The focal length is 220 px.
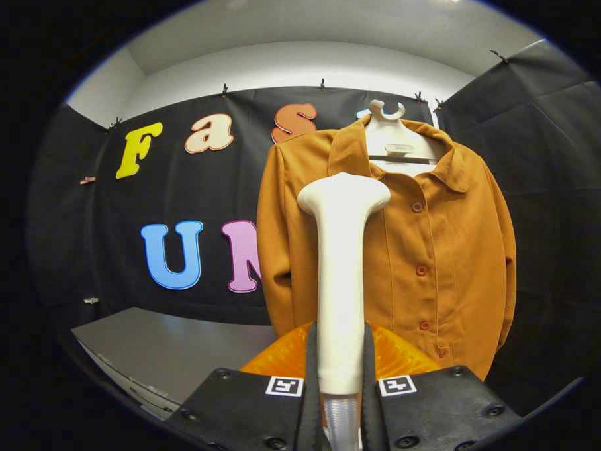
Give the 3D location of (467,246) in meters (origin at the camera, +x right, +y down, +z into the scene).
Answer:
(0.251, 0.035, 0.257)

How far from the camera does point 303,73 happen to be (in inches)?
36.69

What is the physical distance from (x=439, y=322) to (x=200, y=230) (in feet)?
2.763

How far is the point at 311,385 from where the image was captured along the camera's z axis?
66 mm

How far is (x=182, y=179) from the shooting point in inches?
32.18

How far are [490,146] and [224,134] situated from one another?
1161 millimetres

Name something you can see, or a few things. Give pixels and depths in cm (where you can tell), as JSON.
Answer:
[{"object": "orange-brown buttoned shirt", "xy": [437, 250], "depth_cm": 26.0}, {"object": "grey table", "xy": [172, 349]}, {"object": "white hanger", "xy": [392, 139]}, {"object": "white garment steamer", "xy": [341, 263]}]

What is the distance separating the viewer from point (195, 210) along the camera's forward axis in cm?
81.5

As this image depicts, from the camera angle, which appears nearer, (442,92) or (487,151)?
(487,151)

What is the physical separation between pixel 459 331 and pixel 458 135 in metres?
1.097

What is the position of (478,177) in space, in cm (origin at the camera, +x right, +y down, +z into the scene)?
(30.6, -10.3, 27.9)

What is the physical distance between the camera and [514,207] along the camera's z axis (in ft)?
1.581

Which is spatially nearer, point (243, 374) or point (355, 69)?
point (243, 374)

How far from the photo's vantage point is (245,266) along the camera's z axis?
81.0cm

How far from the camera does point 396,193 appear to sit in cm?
27.7

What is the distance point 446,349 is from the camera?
22.6 cm

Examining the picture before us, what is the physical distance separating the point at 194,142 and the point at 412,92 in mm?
1271

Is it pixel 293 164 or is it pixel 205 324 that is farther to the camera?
pixel 205 324
